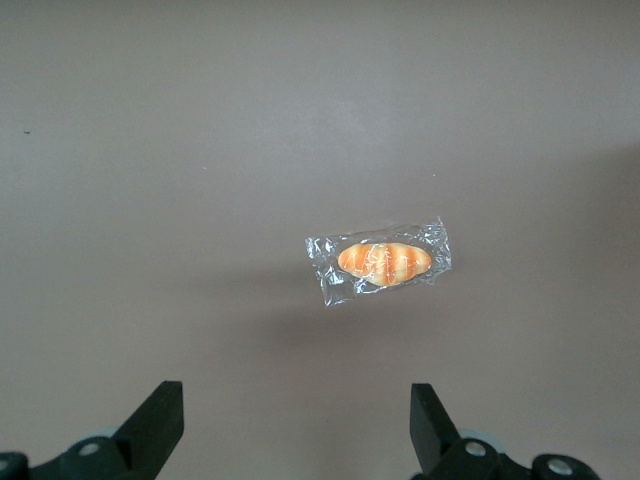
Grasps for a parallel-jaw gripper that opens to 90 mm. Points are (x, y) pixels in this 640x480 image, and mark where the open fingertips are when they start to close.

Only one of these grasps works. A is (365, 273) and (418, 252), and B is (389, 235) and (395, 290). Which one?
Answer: B

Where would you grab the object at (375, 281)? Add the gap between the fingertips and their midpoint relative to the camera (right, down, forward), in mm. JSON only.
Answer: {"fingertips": [[375, 233], [391, 292]], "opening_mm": 90, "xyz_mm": [88, 26, 558]}

